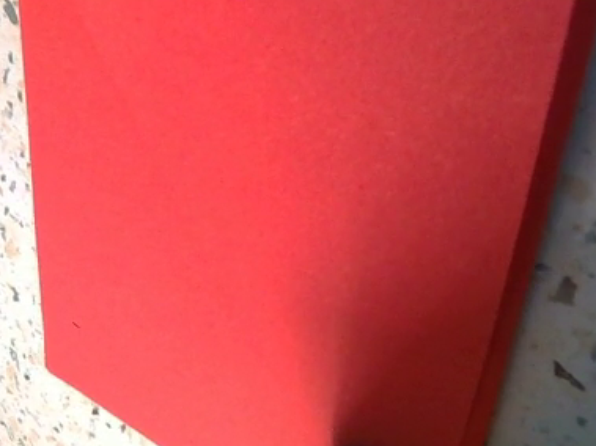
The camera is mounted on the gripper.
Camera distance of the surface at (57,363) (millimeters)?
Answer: 137 mm
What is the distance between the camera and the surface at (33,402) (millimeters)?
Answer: 149 mm
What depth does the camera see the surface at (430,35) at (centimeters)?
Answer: 6.9 cm
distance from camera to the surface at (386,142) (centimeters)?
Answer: 7.5 cm
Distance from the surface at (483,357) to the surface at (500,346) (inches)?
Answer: 0.1 in
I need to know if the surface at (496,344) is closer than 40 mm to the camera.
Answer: no
